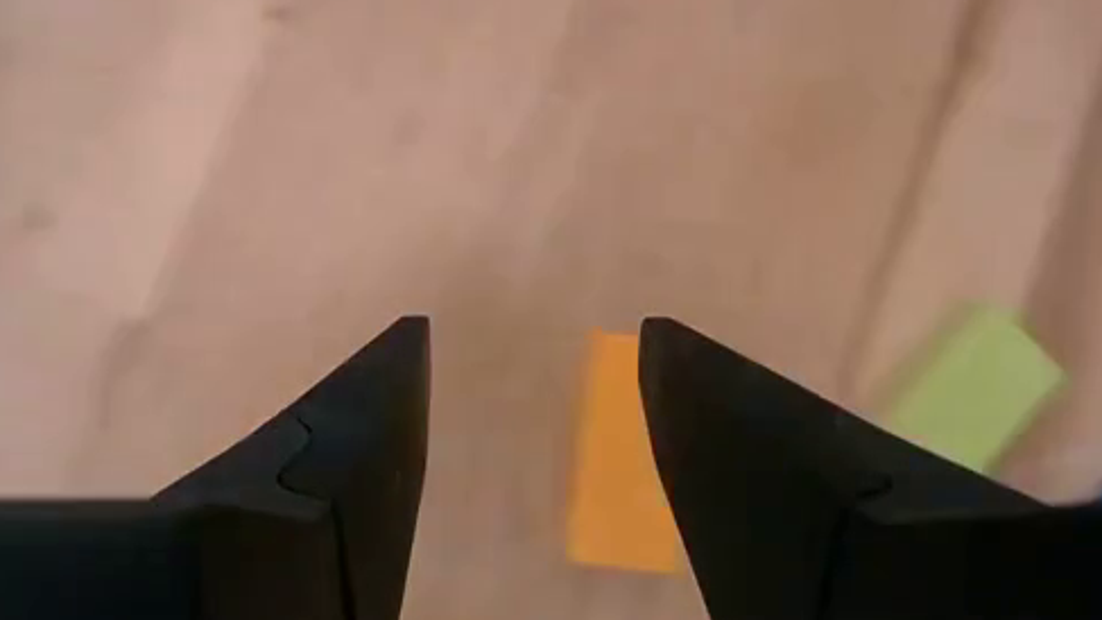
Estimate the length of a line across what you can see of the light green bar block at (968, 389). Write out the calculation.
Actual span: about 3.3 cm
Edges: (930, 356), (1019, 433)
Apparent span = sqrt((1019 - 930)^2 + (433 - 356)^2) = 118 px
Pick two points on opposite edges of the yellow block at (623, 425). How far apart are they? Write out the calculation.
Actual span: about 6.0 cm
Edges: (623, 336), (623, 566)
Apparent span = 566 - 336 = 230 px
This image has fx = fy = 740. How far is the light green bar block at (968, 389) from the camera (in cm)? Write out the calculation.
Distance = focal length * actual span / apparent span = 740 * 3.3 / 118 = 20.7 cm
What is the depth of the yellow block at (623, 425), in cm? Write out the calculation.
Distance = focal length * actual span / apparent span = 740 * 6.0 / 230 = 19.3 cm
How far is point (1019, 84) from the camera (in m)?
0.220
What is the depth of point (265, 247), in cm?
19.7
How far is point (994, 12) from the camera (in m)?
0.220
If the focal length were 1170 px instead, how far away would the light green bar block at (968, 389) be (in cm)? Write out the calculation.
Distance = focal length * actual span / apparent span = 1170 * 3.3 / 118 = 32.7 cm
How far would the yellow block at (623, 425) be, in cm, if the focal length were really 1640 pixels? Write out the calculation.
Distance = focal length * actual span / apparent span = 1640 * 6.0 / 230 = 42.8 cm
